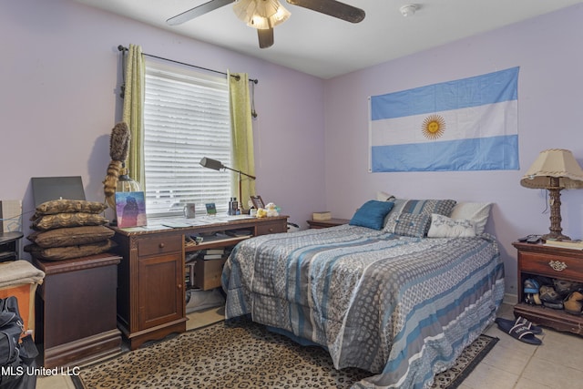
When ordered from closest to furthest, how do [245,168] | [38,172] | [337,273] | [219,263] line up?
[337,273] < [38,172] < [219,263] < [245,168]

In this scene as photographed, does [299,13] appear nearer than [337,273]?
No

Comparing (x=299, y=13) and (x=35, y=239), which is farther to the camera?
(x=299, y=13)

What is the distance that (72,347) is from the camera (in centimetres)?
217

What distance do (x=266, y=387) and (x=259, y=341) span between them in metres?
0.57

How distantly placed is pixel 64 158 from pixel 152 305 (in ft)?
4.29

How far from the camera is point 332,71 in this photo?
14.4 feet

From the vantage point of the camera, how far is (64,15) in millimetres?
2590

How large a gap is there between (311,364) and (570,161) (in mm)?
2476

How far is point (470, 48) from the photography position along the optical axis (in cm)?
338

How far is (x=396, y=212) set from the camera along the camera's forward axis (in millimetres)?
3473

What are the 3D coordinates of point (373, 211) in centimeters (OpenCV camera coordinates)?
(85, 18, 353)

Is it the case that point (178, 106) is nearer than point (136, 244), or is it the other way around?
point (136, 244)

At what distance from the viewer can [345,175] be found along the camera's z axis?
14.8 feet

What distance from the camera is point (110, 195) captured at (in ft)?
8.65

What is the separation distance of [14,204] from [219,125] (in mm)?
1868

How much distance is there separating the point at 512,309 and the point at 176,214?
3190 millimetres

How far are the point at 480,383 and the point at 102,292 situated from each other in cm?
242

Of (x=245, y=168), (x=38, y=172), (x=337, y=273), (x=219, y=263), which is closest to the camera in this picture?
(x=337, y=273)

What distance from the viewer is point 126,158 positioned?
270 cm

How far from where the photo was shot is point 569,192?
2.87 metres

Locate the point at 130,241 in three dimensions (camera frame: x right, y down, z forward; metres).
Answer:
(-1.13, 0.33, 2.38)

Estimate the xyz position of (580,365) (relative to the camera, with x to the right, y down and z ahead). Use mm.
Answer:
(1782, 1055, 2088)
